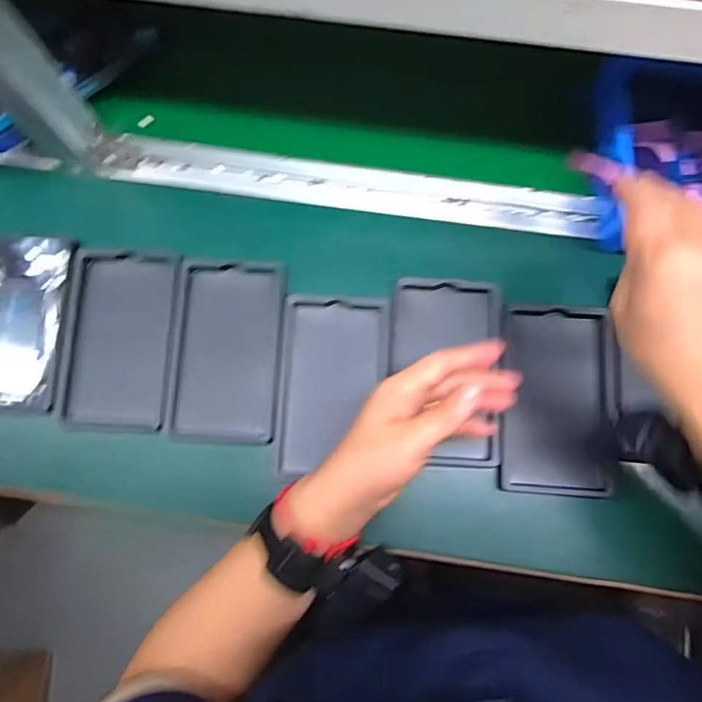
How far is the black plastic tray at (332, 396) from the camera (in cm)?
46.4
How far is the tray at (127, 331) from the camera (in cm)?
47.3
